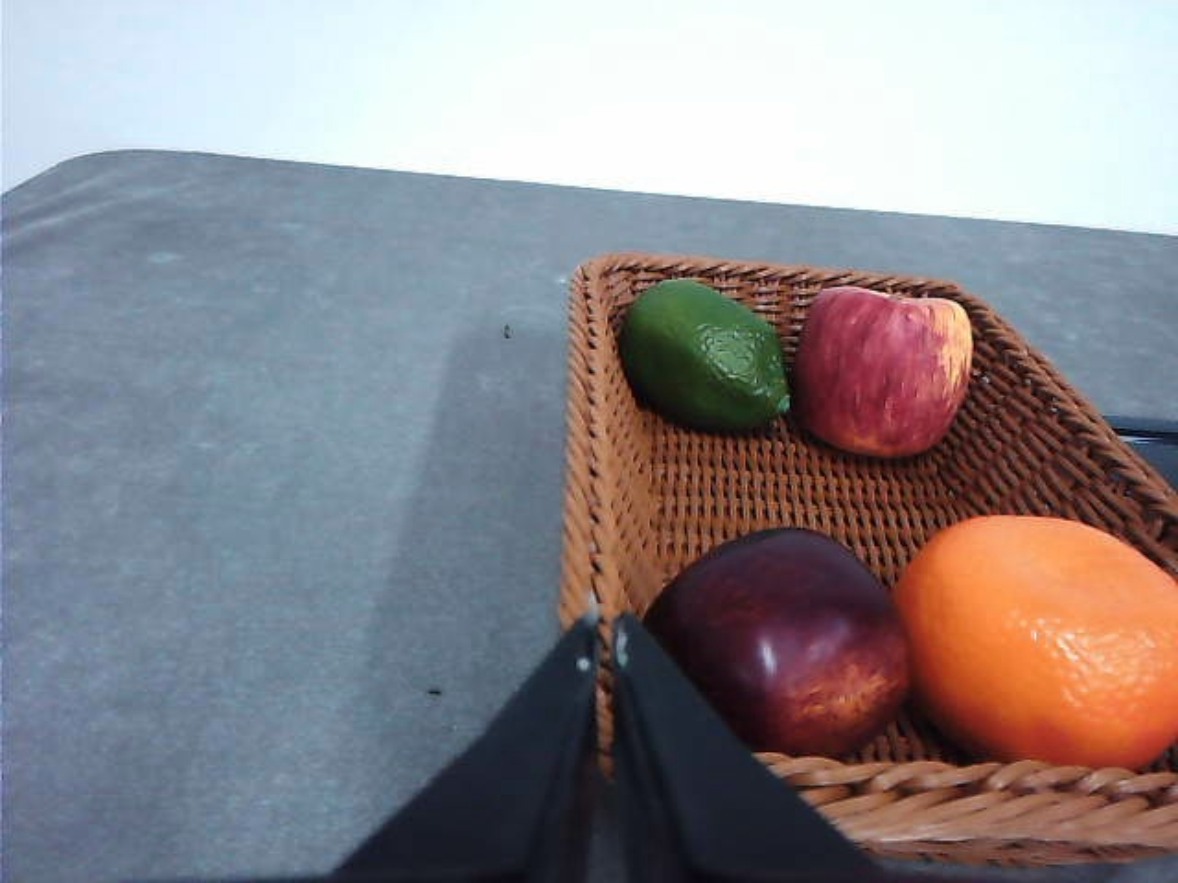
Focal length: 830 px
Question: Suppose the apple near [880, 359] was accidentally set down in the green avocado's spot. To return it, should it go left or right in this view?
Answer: right

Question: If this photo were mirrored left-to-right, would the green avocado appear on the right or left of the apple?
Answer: right

